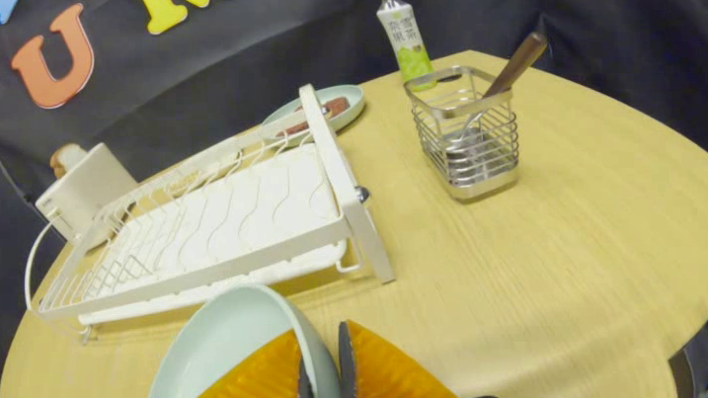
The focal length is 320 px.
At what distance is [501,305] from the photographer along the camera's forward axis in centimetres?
19.1

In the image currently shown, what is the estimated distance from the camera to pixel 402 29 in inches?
17.17

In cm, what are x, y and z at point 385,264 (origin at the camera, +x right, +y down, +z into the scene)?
(2.3, 5.3, 22.3)

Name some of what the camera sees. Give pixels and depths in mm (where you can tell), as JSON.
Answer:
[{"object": "pale green plate", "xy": [224, 336]}, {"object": "white dish rack", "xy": [239, 222], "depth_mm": 359}, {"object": "green label", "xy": [403, 33], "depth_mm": 440}, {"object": "wooden table", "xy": [575, 270], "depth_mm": 188}, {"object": "spoon", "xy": [514, 68], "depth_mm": 197}, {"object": "wire basket", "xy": [466, 131]}]

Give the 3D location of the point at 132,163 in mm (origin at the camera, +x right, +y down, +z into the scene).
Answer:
(-612, -115, 725)

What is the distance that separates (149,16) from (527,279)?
2.988 feet

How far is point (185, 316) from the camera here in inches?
10.31

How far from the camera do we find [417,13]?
2.155ft

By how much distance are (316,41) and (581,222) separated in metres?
0.69

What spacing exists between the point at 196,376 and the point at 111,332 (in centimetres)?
19.7

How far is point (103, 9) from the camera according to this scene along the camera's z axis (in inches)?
18.09

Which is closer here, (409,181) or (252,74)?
(409,181)

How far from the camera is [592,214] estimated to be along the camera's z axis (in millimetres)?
219

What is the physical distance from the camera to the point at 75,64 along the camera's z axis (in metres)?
0.51

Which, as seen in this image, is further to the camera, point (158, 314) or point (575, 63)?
point (575, 63)

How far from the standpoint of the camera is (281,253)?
18.8 cm

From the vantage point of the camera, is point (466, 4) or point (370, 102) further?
point (466, 4)

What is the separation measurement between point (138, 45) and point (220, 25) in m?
0.22
